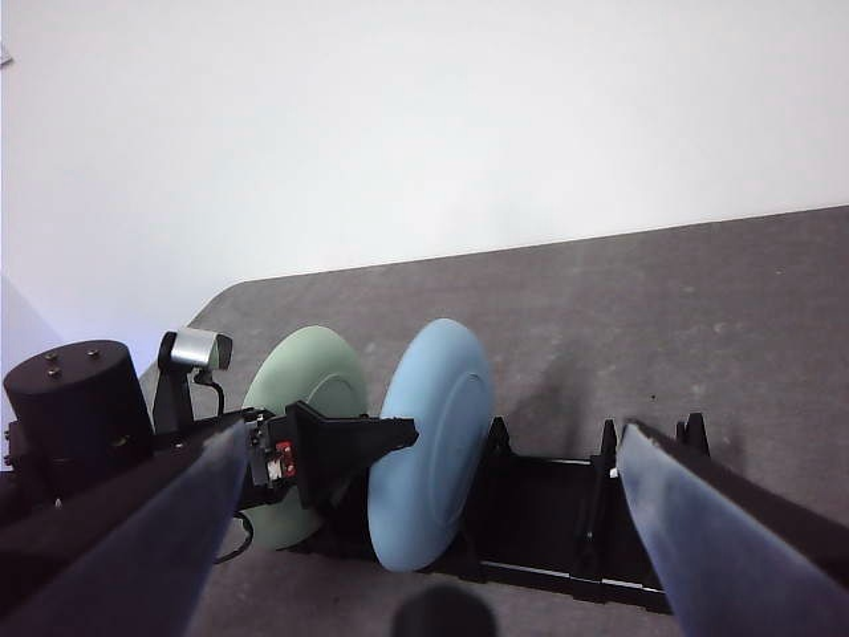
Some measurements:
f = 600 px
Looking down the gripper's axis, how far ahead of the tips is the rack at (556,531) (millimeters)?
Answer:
Approximately 280 millimeters.
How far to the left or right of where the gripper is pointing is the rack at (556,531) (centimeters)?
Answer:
10.0 centimeters right, more or less.
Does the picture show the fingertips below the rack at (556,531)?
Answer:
No.
